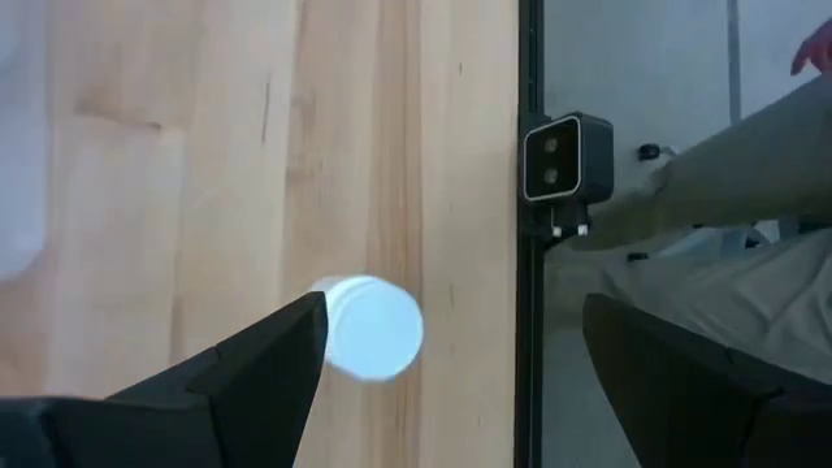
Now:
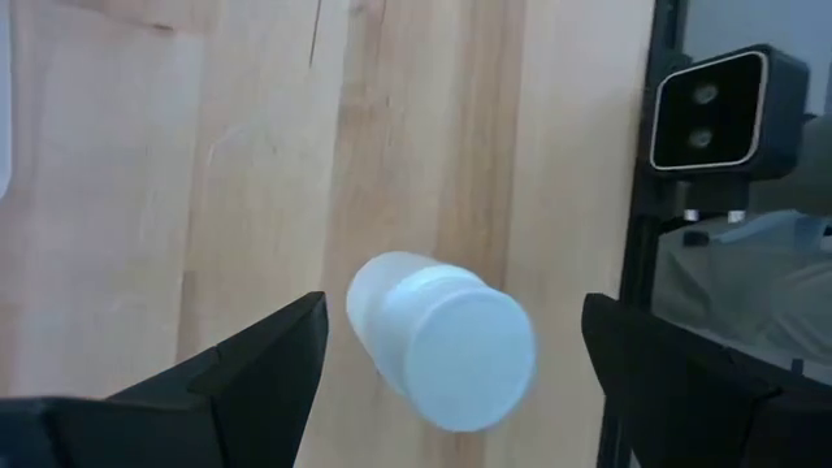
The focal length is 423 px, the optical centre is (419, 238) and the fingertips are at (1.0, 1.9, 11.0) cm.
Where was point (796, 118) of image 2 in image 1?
[606, 160]
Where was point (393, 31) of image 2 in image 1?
[322, 115]
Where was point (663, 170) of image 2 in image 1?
[532, 200]
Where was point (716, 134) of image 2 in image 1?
[559, 173]
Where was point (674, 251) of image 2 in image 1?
[556, 262]
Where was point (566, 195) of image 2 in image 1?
[465, 223]
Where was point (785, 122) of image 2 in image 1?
[599, 163]
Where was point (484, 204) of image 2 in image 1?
[401, 234]
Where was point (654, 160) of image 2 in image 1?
[526, 193]
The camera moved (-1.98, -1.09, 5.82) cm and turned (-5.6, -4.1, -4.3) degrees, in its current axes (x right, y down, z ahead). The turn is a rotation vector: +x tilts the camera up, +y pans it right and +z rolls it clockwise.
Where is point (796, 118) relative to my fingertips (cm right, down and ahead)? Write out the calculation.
Same point in image 1: (606, 160)
Lens distortion: small
Without the rotation = (606, 160) rotated by (5.6, 4.1, 4.3) degrees = (655, 129)
Parallax in x = 655 − 796 = -141 px
Pixels from centre = 655 − 419 = 236 px
Depth = (focal length × move right − pixels from centre × move ahead) / parallax = (423 × (-1.98) − 236 × 5.82) / (-141) = (-837.54 − 1373.52) / (-141) = -2211.06 / (-141) = 15.7 cm
Right of the camera ≈ 14.2 cm
Down from the camera ≈ -4.5 cm
Offset = (right, down, depth) − fingertips = (14.2, -4.5, 15.7) − (1.0, 1.9, 11.0) = (13.2, -6.4, 4.7) cm
Between the fingers? no
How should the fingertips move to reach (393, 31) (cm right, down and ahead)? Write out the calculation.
Same point in image 1: (322, 115)
Lens distortion: small
Without the rotation = (322, 115) rotated by (5.6, 4.1, 4.3) degrees = (362, 65)
Parallax in y = 65 − 31 = 34 px
Pixels from centre = 65 − 238 = -173 px
Depth = (focal length × move down − pixels from centre × move ahead) / parallax = (423 × (-1.09) − (-173) × 5.82) / 34 = (-461.07 − (-1006.86)) / 34 = 545.79 / 34 = 16.1 cm
Right of the camera = (x − centre x) × depth / focal length = (393 − 419) × 16.1 / 423 = -1.0 cm
Down from the camera = (y − centre y) × depth / focal length = (31 − 238) × 16.1 / 423 = -7.9 cm
Offset = (right, down, depth) − fingertips = (-1.0, -7.9, 16.1) − (1.0, 1.9, 11.0) = (-2.0, -9.8, 5.1) cm
Between the fingers? no
